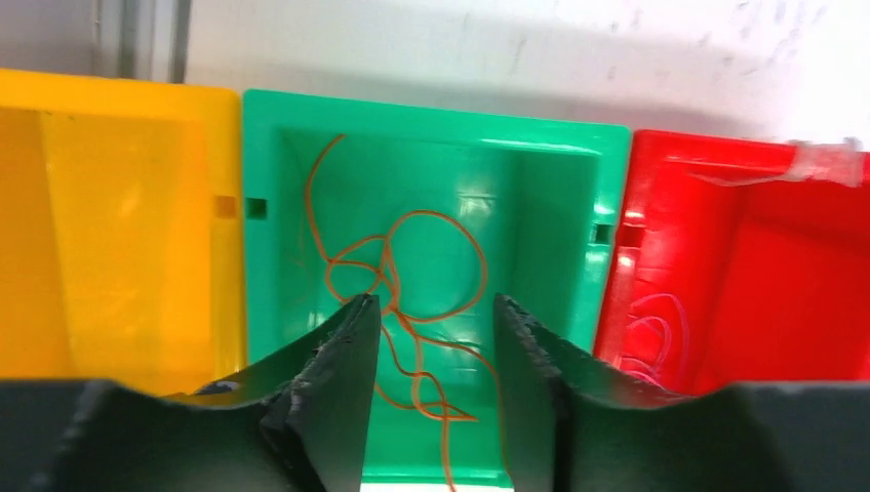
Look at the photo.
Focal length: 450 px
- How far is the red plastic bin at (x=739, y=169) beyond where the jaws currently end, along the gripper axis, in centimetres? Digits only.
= 3.3
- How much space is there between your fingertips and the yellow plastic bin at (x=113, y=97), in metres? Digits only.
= 0.115
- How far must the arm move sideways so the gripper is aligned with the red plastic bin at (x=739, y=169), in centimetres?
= right 10.0
